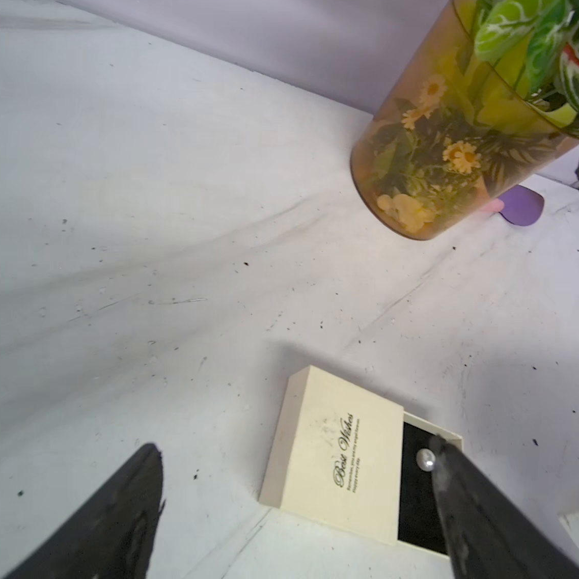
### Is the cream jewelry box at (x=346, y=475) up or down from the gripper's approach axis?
Move down.

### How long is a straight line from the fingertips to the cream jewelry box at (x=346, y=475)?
Something like 0.137 m.

